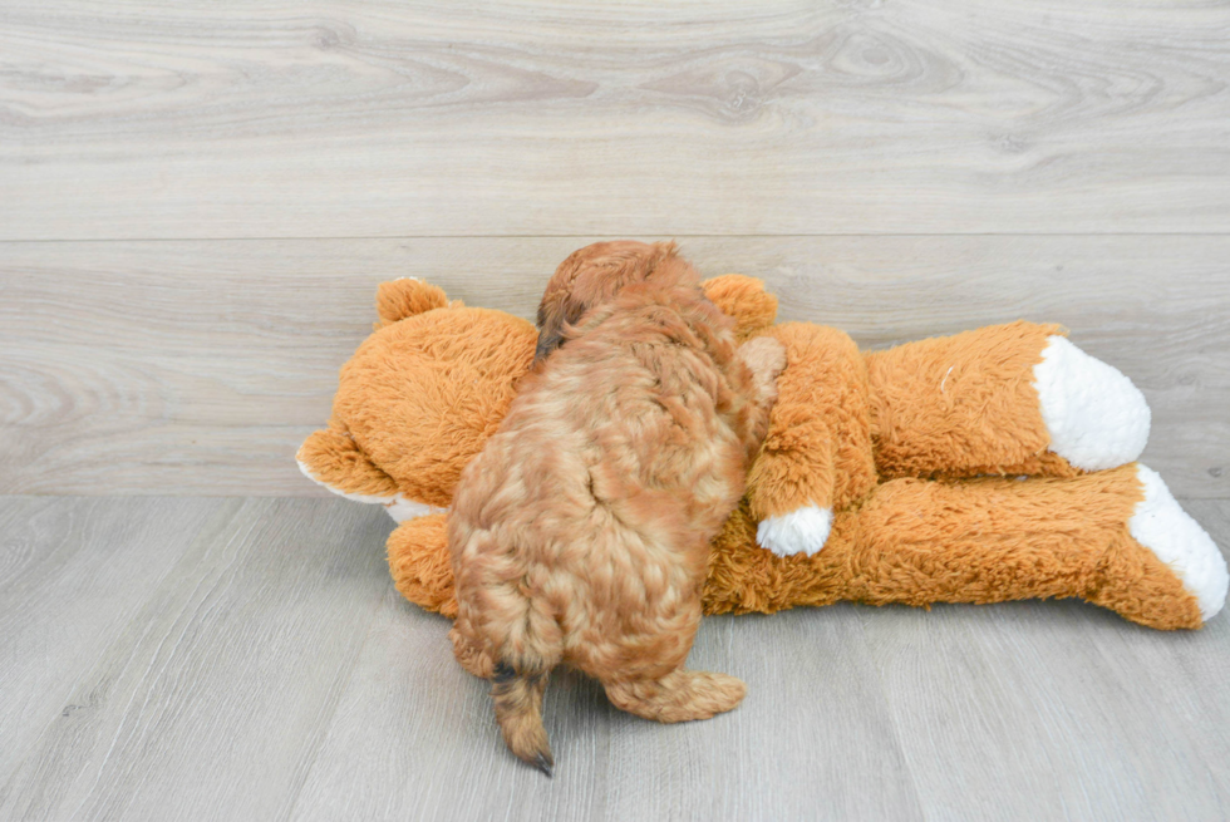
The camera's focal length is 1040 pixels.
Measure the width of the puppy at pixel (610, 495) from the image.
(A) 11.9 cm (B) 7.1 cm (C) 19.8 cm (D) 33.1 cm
(A)
